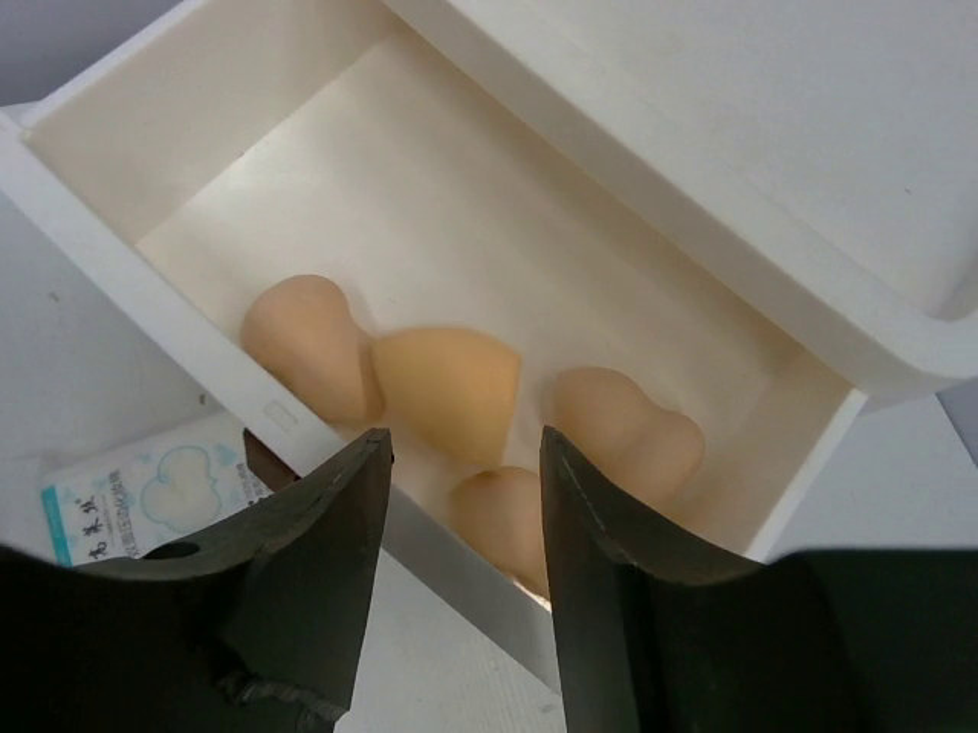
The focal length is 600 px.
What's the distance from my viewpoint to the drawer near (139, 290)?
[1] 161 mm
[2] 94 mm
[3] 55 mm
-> [1]
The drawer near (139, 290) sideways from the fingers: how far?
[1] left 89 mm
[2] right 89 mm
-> [1]
